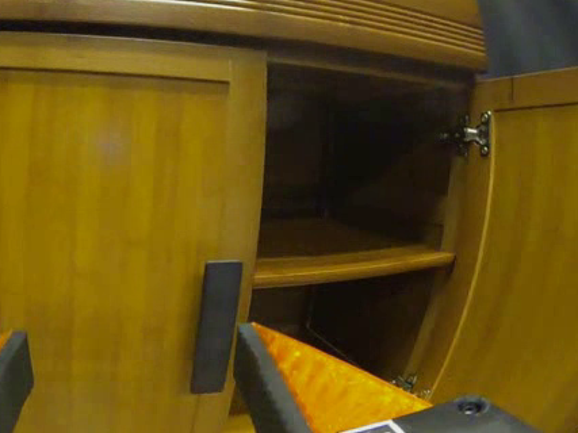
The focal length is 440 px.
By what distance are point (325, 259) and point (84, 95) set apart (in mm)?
326

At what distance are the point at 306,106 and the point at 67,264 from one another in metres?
0.552

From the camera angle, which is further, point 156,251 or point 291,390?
point 156,251

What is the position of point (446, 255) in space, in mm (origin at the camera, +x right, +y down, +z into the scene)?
(197, 60, 512)

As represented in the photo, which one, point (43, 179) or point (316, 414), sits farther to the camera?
point (43, 179)

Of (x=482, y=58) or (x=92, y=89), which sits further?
(x=482, y=58)

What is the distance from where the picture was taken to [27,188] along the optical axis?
0.282 metres

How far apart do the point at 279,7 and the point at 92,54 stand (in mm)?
166

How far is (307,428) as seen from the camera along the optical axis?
100 millimetres

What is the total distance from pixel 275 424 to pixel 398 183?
53.6 cm

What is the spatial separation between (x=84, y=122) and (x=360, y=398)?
285 millimetres

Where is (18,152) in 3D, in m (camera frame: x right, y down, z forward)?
(-0.199, -0.050, 0.272)

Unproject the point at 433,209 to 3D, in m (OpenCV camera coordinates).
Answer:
(0.190, -0.003, 0.545)

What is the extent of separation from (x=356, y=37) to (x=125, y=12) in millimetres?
210

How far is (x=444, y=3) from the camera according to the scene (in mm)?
414

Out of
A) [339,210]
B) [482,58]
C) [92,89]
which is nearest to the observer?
[92,89]

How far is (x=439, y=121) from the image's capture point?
524 millimetres

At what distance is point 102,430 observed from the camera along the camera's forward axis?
369 millimetres

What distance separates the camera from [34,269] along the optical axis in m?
0.300

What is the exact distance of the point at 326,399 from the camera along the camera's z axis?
0.375 feet

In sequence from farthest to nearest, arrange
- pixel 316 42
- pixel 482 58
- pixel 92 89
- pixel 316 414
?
1. pixel 482 58
2. pixel 316 42
3. pixel 92 89
4. pixel 316 414

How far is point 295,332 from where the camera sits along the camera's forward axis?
86.8cm

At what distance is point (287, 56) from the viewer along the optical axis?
0.355 metres
